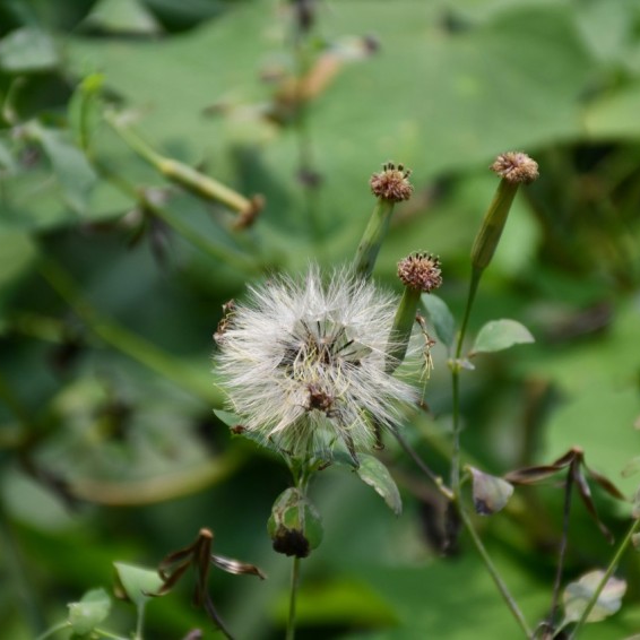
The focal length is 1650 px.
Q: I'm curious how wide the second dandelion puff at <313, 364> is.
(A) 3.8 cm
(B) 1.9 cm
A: A
